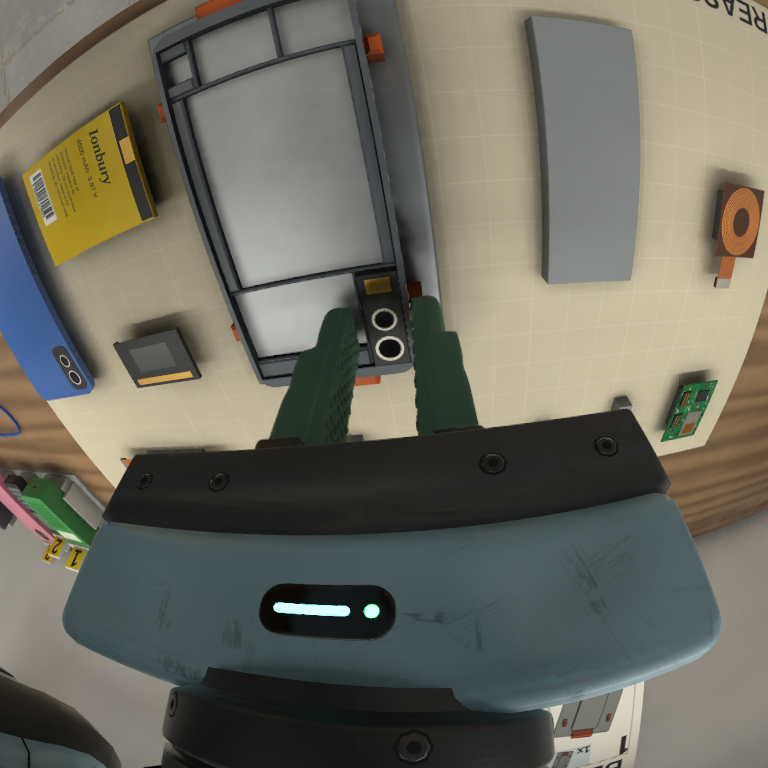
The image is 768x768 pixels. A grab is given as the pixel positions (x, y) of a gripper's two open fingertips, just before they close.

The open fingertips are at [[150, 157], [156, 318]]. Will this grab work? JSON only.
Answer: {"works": false, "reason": "finger_hits_object"}

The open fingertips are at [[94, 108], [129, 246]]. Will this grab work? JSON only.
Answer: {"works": true}

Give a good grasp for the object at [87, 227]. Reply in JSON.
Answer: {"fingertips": [[73, 119], [117, 255]]}

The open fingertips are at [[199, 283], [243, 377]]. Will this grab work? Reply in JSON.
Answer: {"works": false, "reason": "misses"}

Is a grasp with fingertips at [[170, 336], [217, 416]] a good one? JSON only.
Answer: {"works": false, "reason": "finger_hits_object"}

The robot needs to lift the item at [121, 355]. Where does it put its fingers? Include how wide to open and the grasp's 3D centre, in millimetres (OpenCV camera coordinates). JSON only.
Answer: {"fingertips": [[141, 311], [181, 387]], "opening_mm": 56, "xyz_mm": [-132, -19, 196]}

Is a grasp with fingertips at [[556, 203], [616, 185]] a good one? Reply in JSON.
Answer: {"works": false, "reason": "too_narrow"}

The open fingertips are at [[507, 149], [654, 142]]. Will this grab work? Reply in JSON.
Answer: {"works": true}

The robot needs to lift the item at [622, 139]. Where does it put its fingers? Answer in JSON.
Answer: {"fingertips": [[514, 152], [650, 159]]}

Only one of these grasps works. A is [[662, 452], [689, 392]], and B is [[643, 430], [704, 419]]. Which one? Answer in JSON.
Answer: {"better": "B", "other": "finger_hits_object"}

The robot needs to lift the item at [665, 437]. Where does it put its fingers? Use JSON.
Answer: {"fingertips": [[661, 378], [705, 420]]}

